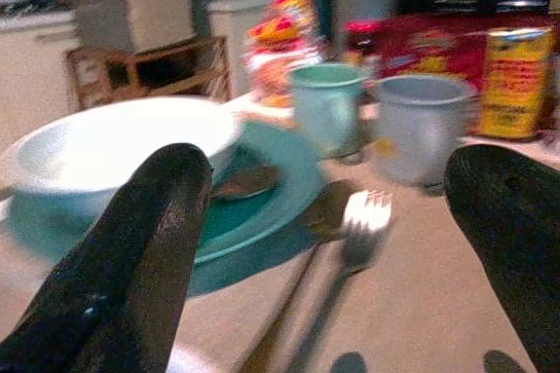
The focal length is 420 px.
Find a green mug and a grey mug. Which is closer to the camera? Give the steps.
Green mug: at (328, 104), depth ≈ 39.1 cm
Grey mug: at (415, 127), depth ≈ 34.7 cm
Comparison: 34.7 < 39.1
Closer: grey mug
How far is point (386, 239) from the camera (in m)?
0.290
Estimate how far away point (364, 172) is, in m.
0.387
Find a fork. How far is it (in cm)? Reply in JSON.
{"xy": [355, 226], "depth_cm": 29.4}
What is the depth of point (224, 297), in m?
0.247
